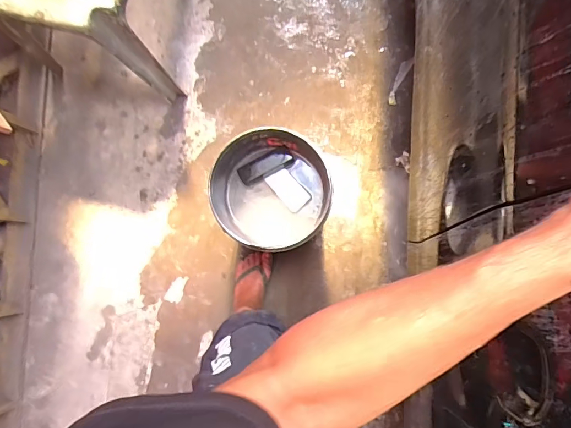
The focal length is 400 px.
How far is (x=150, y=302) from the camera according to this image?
1.25 meters

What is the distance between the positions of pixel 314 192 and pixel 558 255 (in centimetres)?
88.5

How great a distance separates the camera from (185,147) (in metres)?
1.30

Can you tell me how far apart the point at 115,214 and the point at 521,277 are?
4.074 ft

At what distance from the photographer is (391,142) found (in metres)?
1.25

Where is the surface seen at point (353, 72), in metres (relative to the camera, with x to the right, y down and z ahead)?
(0.220, -0.450, 1.268)

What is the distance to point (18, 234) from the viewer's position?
4.059 ft

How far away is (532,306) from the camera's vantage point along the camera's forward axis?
225 millimetres

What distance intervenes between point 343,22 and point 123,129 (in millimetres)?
778

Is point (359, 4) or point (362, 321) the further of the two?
point (359, 4)

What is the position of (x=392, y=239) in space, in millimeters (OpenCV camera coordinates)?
(336, 80, 1233)

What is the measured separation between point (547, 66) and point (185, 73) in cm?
114.8

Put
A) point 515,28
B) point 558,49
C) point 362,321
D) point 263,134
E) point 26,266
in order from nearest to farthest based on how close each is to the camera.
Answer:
point 362,321 → point 558,49 → point 515,28 → point 263,134 → point 26,266

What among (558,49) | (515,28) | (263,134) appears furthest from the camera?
(263,134)

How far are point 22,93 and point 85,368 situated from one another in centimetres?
90.1

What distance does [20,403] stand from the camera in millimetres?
1269

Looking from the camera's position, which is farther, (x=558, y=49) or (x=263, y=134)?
(x=263, y=134)

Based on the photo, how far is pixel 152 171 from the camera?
129.7 centimetres

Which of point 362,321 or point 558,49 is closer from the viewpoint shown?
point 362,321

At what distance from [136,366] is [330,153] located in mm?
895

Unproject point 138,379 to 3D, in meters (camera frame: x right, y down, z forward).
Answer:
(-0.445, 0.506, 1.261)

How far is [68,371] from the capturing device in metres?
1.34

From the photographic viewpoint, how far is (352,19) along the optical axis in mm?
1282
